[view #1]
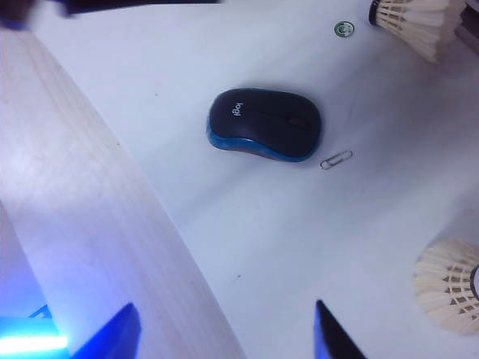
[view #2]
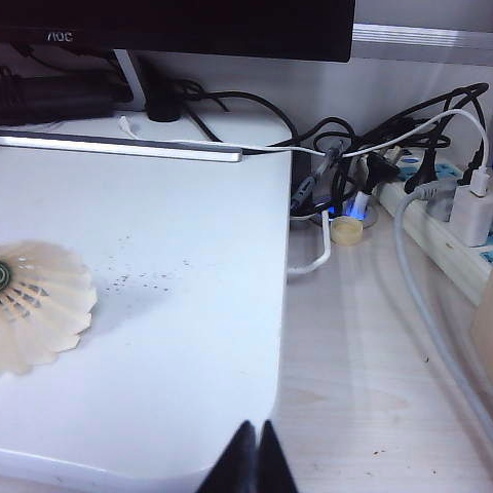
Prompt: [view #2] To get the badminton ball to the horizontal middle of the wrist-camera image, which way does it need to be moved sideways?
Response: right

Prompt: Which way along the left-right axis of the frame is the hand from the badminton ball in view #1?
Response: left

